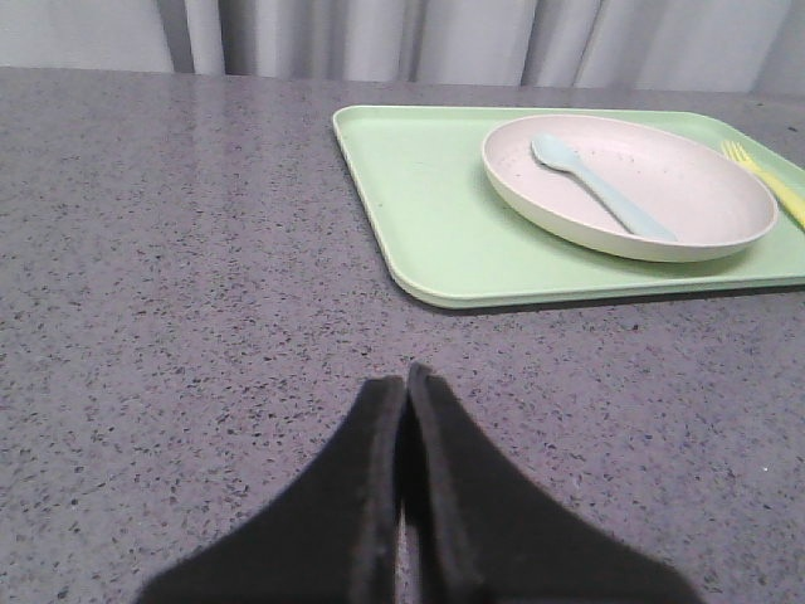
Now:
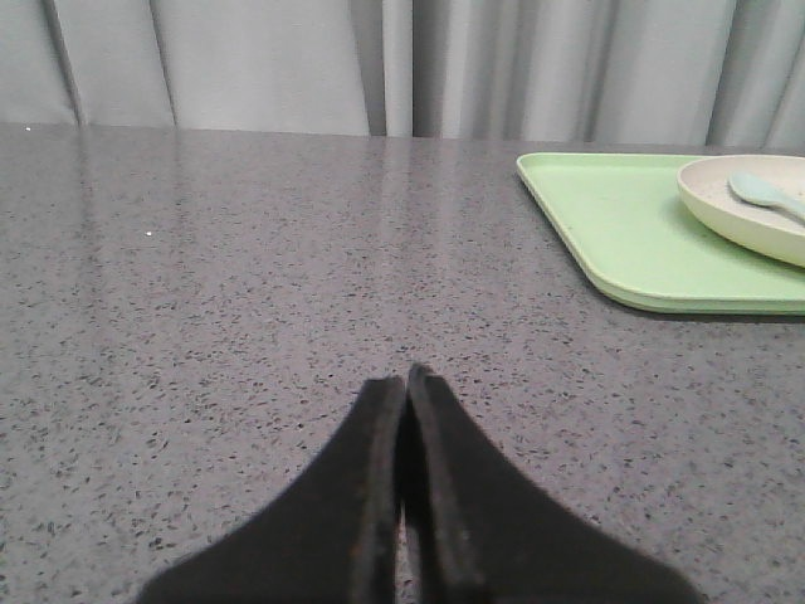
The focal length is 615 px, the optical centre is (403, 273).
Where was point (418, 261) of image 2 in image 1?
[220, 257]
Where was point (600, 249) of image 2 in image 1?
[407, 231]
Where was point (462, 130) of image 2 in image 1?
[279, 65]
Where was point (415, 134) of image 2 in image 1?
[228, 70]
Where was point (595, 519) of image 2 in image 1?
hidden
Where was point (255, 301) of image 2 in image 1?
[25, 331]
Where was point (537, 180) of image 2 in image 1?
[353, 142]
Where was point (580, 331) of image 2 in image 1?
[379, 338]
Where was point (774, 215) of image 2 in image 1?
[567, 182]
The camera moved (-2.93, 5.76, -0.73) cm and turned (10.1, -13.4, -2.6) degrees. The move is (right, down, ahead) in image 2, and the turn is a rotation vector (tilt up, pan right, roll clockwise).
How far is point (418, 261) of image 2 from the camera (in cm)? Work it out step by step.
Match in image 1: (220, 257)
Lens distortion: small
Without the rotation = (220, 257) rotated by (-10.1, 13.4, 2.6) degrees = (367, 360)
Shift in y = 360 - 261 = 99 px
Pixels from centre = 360 - 273 = 87 px
Depth = (focal length * move down - pixels from centre * move ahead) / shift = (615 * 5.76 - 87 * (-0.73)) / 99 = (3542.4 - (-63.51)) / 99 = 3605.91 / 99 = 36.4 cm
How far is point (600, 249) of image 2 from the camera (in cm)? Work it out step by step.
Match in image 1: (407, 231)
Lens distortion: small
Without the rotation = (407, 231) rotated by (-10.1, 13.4, 2.6) degrees = (554, 344)
Shift in y = 344 - 249 = 95 px
Pixels from centre = 344 - 273 = 71 px
Depth = (focal length * move down - pixels from centre * move ahead) / shift = (615 * 5.76 - 71 * (-0.73)) / 95 = (3542.4 - (-51.83)) / 95 = 3594.23 / 95 = 37.8 cm
